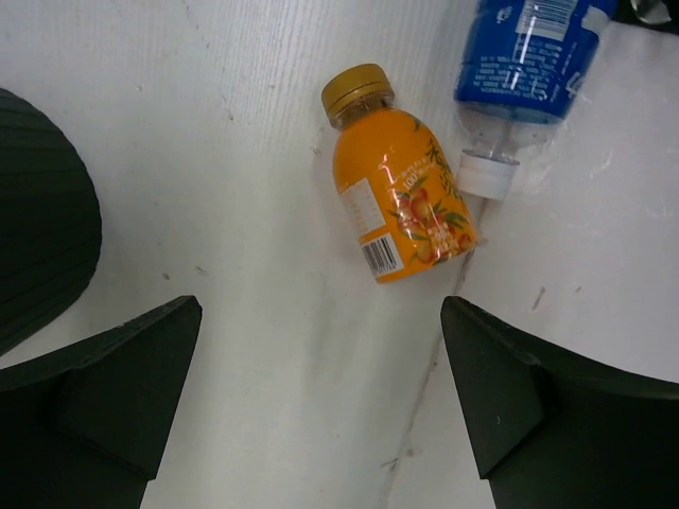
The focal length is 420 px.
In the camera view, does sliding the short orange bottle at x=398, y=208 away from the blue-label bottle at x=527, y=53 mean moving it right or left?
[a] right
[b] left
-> [b] left
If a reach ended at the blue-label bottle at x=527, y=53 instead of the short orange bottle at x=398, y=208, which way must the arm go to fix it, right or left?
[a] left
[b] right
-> [a] left
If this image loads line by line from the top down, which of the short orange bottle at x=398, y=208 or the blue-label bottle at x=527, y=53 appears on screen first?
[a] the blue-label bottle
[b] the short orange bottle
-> [a] the blue-label bottle
